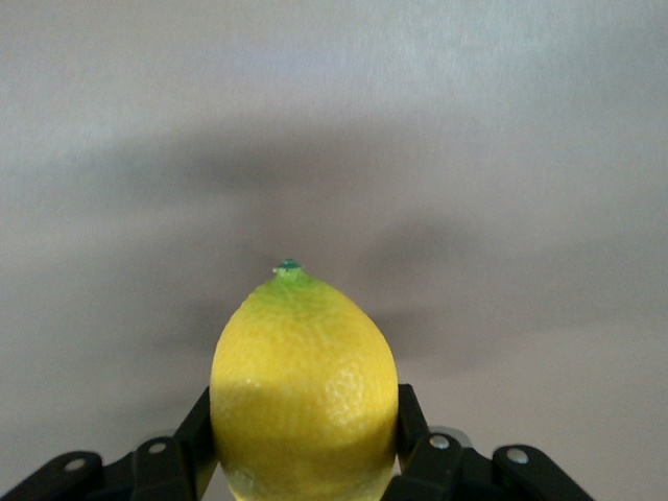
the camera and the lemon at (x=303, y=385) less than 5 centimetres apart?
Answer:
nope
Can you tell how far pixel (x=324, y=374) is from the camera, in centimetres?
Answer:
11.5 centimetres
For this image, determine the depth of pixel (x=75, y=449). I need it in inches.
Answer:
9.8 inches
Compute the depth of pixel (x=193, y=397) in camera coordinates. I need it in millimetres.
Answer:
227 millimetres
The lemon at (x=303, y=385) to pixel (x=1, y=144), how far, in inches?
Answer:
7.1 inches
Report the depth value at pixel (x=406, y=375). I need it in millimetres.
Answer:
216 millimetres
